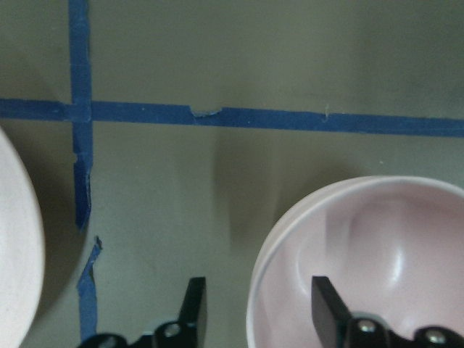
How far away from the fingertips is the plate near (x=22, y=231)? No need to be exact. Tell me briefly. Looks like 12 cm.
